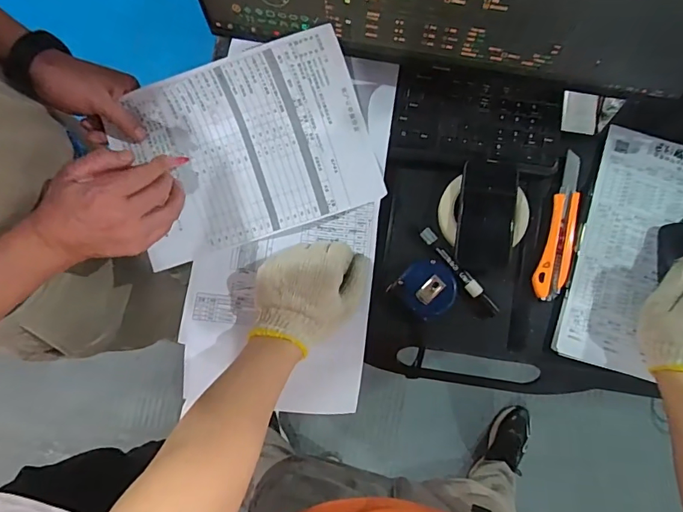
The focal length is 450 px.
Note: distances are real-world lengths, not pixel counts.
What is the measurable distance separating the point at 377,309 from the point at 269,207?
0.592 ft

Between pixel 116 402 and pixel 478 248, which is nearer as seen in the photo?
pixel 478 248

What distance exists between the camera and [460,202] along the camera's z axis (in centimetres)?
54.1

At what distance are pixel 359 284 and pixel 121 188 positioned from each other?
26.4cm

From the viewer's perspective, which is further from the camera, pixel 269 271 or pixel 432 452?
pixel 432 452

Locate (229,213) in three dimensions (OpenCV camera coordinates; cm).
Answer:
(-13.5, -5.2, 56.8)

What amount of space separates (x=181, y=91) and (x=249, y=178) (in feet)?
0.404

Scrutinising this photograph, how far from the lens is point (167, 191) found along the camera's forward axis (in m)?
0.512

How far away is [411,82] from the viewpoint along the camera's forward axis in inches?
21.85

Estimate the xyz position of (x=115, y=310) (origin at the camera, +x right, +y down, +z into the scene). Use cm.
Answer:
(-31.5, 7.7, 66.6)

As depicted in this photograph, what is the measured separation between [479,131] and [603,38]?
0.158 meters

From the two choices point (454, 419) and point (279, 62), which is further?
point (454, 419)

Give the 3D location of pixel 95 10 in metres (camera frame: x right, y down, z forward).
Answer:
(-0.928, -0.931, 1.803)

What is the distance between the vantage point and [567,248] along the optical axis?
528 millimetres

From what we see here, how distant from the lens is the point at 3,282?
451 mm

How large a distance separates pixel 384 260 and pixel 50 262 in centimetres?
35.0

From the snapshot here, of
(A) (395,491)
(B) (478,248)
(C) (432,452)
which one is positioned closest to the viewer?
(B) (478,248)

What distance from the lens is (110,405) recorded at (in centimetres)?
144.4

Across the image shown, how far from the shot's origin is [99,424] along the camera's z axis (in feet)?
4.698

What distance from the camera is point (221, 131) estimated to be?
56.1 cm

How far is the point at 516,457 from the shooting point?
127.1cm

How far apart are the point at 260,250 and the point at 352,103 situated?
209 mm

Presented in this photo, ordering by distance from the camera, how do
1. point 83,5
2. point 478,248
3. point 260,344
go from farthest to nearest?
point 83,5 > point 478,248 > point 260,344
